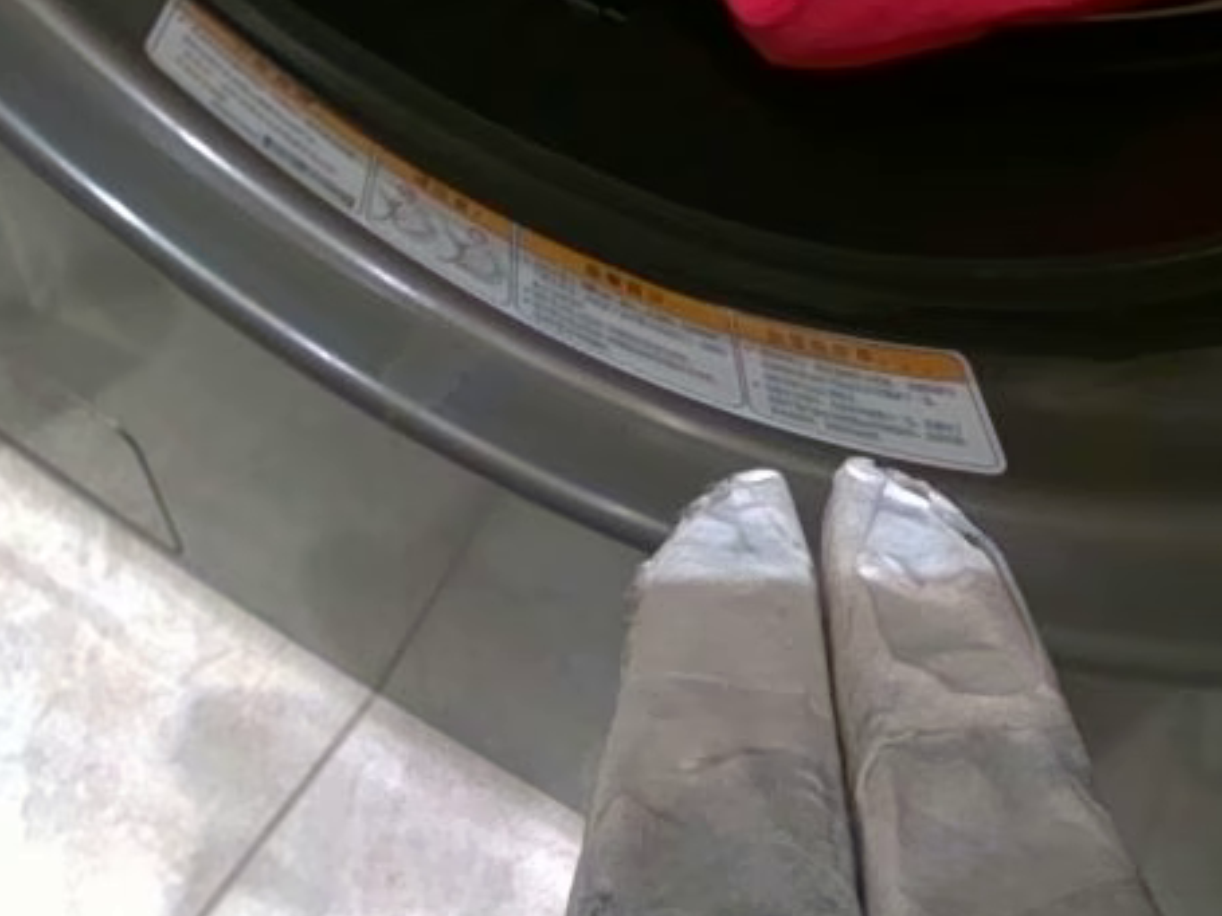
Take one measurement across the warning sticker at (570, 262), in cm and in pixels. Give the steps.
True size ≈ 24.2 cm
Endpoints: (172, 79), (1004, 462)
Apparent size = √((1004 - 172)² + (462 - 79)²) = 916 px
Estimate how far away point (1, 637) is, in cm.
74.0
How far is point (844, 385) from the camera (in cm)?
41.6
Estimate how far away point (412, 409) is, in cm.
46.9
